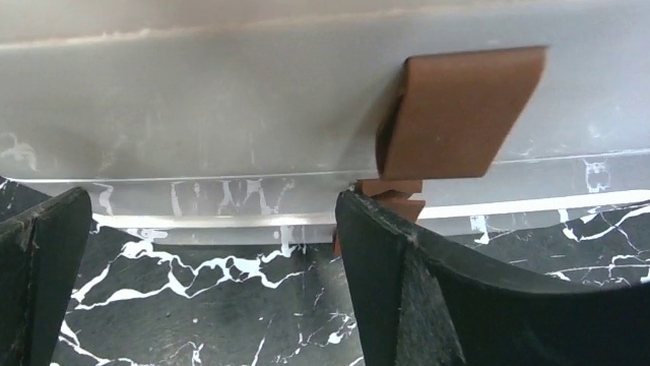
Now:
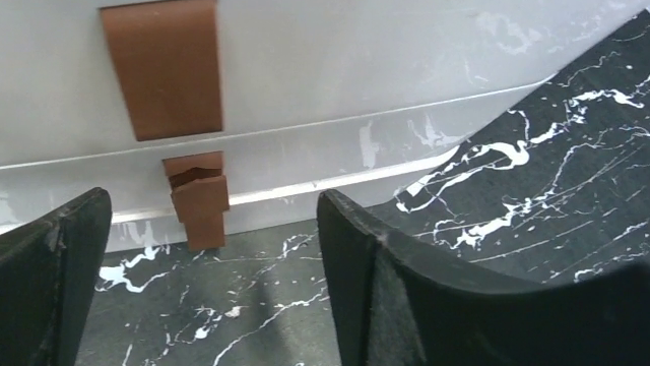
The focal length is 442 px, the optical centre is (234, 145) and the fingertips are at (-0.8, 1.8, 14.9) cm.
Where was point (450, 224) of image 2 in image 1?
[632, 260]
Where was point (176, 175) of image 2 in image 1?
[375, 195]
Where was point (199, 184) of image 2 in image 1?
[395, 203]
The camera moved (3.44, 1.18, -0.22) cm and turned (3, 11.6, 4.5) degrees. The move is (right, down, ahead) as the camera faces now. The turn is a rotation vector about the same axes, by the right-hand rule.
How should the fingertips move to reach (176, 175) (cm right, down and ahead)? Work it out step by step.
Match in image 1: (375, 195)
Lens distortion: small
With the camera's turn undone = (375, 195) rotated by (-3, -11.6, -4.5) degrees = (286, 209)
Disparity in x = 286 - 176 = 110 px
Pixels from centre = 286 - 234 = 52 px
Depth = (focal length · move right - pixels from centre · move ahead) / disparity = (442 · 3.44 - 52 · (-0.22)) / 110 = (1520.48 - (-11.44)) / 110 = 1531.92 / 110 = 13.9 cm
Right of the camera = (x - centre x) · depth / focal length = (176 - 234) · 13.9 / 442 = -1.8 cm
Down from the camera = (y - centre y) · depth / focal length = (175 - 145) · 13.9 / 442 = 0.9 cm
Offset = (right, down, depth) - fingertips = (-1.8, 0.9, 13.9) - (-0.8, 1.8, 14.9) = (-1.0, -0.9, -1.0) cm
Between the fingers? maybe
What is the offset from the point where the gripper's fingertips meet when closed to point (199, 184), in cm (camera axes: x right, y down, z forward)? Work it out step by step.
Match in image 1: (395, 203)
Lens distortion: small
With the camera's turn undone = (395, 203) rotated by (-3, -11.6, -4.5) degrees = (305, 214)
Disparity in x = 305 - 199 = 106 px
Pixels from centre = 305 - 234 = 71 px
Depth = (focal length · move right - pixels from centre · move ahead) / disparity = (442 · 3.44 - 71 · (-0.22)) / 106 = (1520.48 - (-15.62)) / 106 = 1536.1 / 106 = 14.5 cm
Right of the camera = (x - centre x) · depth / focal length = (199 - 234) · 14.5 / 442 = -1.1 cm
Down from the camera = (y - centre y) · depth / focal length = (184 - 145) · 14.5 / 442 = 1.3 cm
Offset = (right, down, depth) - fingertips = (-1.1, 1.3, 14.5) - (-0.8, 1.8, 14.9) = (-0.3, -0.5, -0.4) cm
Between the fingers? yes
